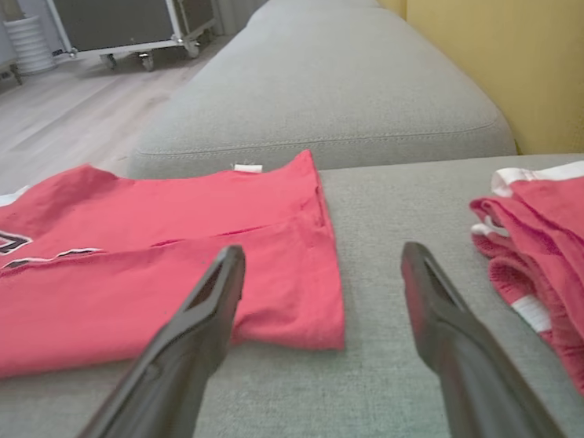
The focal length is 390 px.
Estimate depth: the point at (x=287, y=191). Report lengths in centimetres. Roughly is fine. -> 31 centimetres
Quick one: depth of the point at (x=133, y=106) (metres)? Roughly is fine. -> 1.91 metres
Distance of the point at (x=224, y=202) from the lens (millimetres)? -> 313 millimetres
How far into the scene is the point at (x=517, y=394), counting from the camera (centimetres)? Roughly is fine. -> 6 centimetres
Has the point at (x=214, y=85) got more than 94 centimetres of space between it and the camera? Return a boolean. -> False
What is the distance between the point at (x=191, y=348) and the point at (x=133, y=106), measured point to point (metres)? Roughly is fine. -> 2.06 metres
